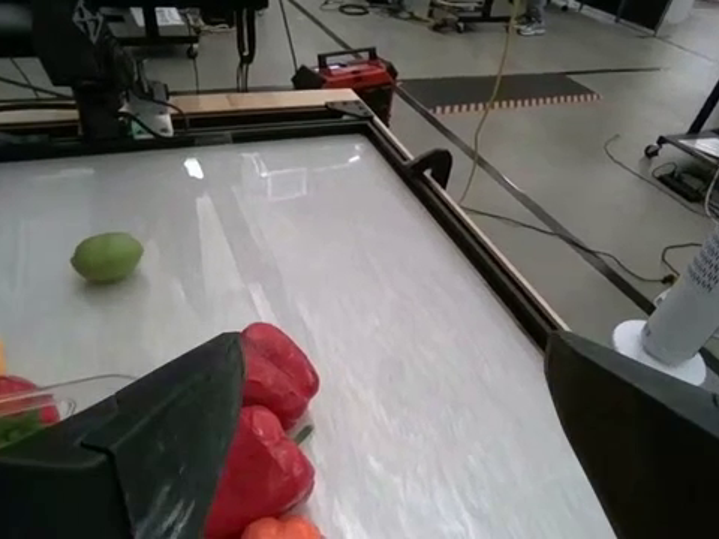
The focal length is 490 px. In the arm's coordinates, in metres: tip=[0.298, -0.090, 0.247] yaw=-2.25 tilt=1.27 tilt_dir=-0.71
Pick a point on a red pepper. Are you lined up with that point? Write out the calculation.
Red pepper: pixel (265, 484)
Spot straight below the gripper: below the image
Offset right in the image ≈ -0.039 m
Offset up in the image ≈ 0.072 m
Image right, in the arm's axes = (cos(yaw), sin(yaw)) = (cos(-2.25), sin(-2.25)) = (-0.628, -0.778)
Image up, in the arm's axes = (-sin(yaw), cos(yaw)) = (0.778, -0.628)
Move = offset right × image right + offset up × image up = -0.039 × (-0.628, -0.778) + 0.072 × (0.778, -0.628) = (0.081, -0.015) m
New position = tip + move = (0.298, -0.090) + (0.081, -0.015) = (0.379, -0.105) m
Length of the move = √(0.081² + (-0.015)²) = 0.082 m
Lined up (within 0.02 m)? 0.082 ≥ 0.02, so no
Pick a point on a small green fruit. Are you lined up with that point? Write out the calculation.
Small green fruit: pixel (107, 256)
Spot straight below the gripper: below the image
Offset right in the image ≈ -0.219 m
Offset up in the image ≈ 0.296 m
Image right, in the arm's axes = (cos(yaw), sin(yaw)) = (cos(-2.25), sin(-2.25)) = (-0.628, -0.778)
Image up, in the arm's axes = (-sin(yaw), cos(yaw)) = (0.778, -0.628)
Move = offset right × image right + offset up × image up = -0.219 × (-0.628, -0.778) + 0.296 × (0.778, -0.628) = (0.368, -0.016) m
New position = tip + move = (0.298, -0.090) + (0.368, -0.016) = (0.666, -0.106) m
Length of the move = √(0.368² + (-0.016)²) = 0.368 m
Lined up (within 0.02 m)? 0.368 ≥ 0.02, so no
